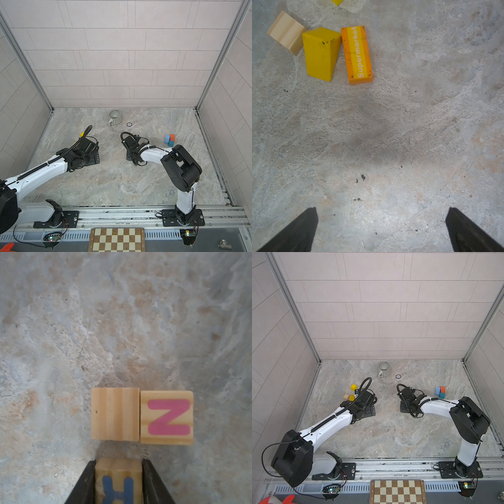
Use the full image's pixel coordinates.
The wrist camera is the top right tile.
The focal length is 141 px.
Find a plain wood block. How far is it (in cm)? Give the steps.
Location: (285, 32)
Endpoints: (281, 44), (297, 21)
Span in the image = √((297 - 281)² + (44 - 21)²) = 28 px
True span ≈ 3.0 cm
Depth = focal length · true span / span in the image = 141 · 3.0 / 28 = 15.1 cm
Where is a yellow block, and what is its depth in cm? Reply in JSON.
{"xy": [320, 54], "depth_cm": 15.4}
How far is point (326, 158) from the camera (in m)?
0.17
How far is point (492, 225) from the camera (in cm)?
18.6
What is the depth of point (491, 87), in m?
0.19
